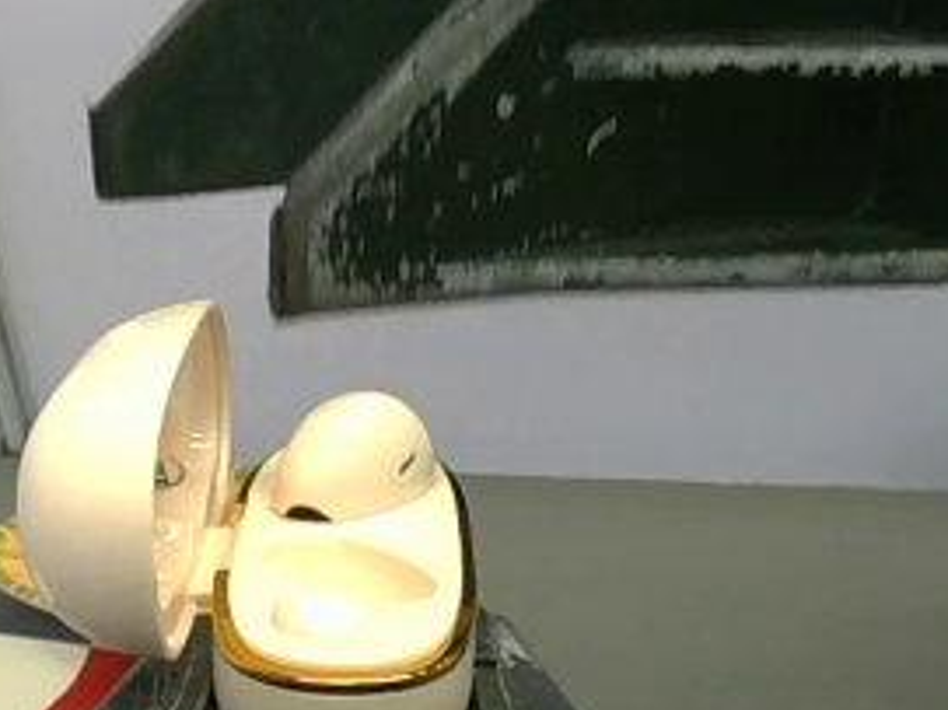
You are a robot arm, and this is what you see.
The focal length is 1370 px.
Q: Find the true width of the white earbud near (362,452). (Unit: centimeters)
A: 1.5 cm
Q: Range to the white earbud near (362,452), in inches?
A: 5.3 in
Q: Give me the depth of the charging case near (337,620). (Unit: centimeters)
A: 11.7 cm
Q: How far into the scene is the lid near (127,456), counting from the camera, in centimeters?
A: 11.3 cm
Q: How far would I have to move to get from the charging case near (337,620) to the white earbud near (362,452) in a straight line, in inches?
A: 0.9 in
